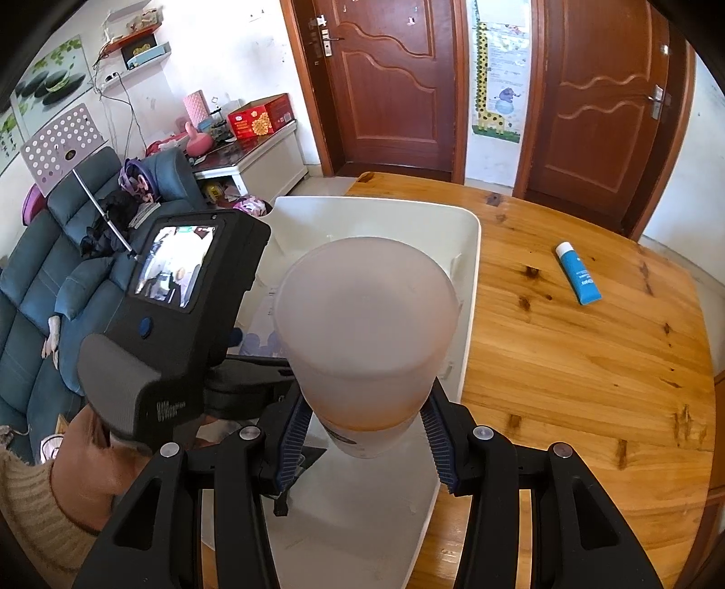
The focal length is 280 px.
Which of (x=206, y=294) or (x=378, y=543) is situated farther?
(x=378, y=543)

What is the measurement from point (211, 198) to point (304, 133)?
2.384ft

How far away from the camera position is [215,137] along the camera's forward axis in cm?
144.9

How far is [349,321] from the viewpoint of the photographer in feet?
0.207

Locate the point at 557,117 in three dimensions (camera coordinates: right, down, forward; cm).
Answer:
(100.4, -101.4, 94.0)

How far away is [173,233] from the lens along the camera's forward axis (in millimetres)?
118

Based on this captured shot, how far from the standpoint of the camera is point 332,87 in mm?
1301

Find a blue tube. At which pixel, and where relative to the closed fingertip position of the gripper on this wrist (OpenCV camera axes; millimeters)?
(578, 272), offset (245, -79, 125)

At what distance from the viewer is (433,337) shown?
61mm

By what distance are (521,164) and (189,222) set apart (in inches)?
60.30

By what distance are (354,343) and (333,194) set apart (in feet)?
5.504

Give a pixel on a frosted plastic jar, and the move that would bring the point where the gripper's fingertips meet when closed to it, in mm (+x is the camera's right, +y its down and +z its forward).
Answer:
(367, 325), offset (-1, -33, -67)

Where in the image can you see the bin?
[471,281]

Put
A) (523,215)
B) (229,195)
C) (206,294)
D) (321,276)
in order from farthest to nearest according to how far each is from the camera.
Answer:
(229,195) > (523,215) > (206,294) > (321,276)

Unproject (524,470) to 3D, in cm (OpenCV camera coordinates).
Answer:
(4.5, 4.6, 6.1)

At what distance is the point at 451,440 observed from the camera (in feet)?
0.244

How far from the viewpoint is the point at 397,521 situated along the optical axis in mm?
171

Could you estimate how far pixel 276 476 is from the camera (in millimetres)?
64

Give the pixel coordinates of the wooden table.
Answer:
[567,384]

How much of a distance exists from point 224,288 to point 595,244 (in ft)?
1.445

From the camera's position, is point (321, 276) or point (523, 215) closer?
point (321, 276)
